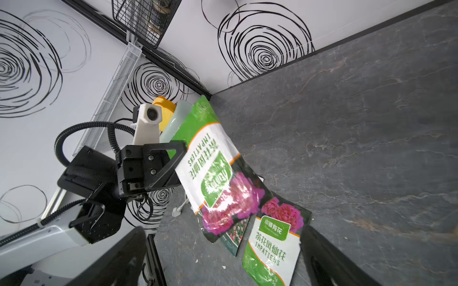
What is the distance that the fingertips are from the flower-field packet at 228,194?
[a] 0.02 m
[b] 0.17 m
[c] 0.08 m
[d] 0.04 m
c
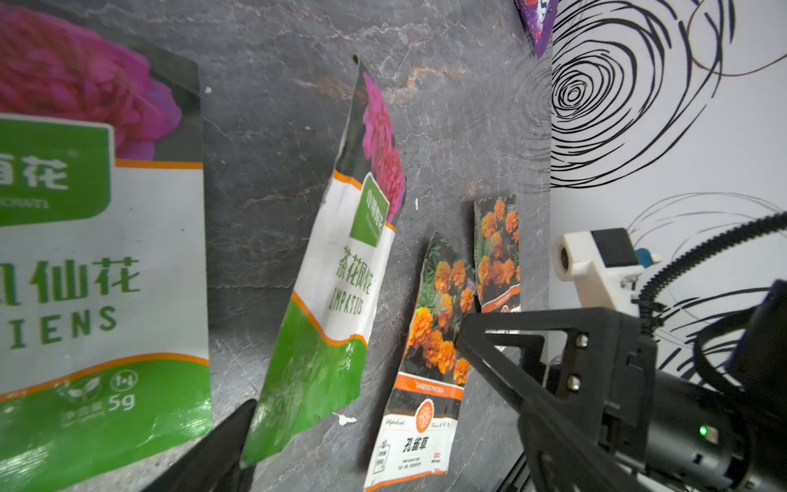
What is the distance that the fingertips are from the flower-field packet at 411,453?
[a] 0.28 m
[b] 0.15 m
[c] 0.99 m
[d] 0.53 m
b
